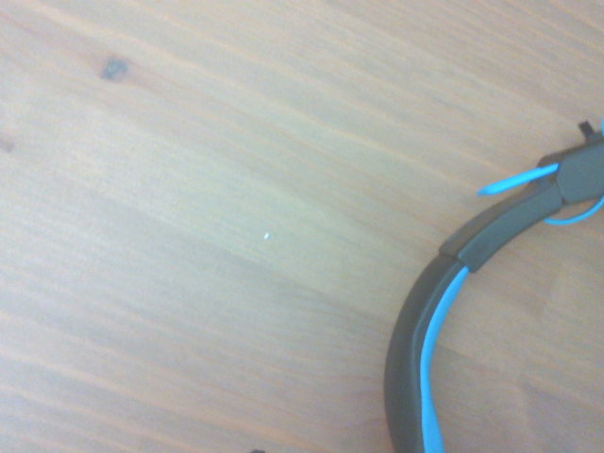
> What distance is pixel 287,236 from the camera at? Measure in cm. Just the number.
22
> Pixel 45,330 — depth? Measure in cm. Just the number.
21
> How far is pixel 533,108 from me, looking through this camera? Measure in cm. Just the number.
23
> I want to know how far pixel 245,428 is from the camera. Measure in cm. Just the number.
21
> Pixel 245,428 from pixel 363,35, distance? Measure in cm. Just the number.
16
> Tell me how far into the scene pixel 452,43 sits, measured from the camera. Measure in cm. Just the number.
23
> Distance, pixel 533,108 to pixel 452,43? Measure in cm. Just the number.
4
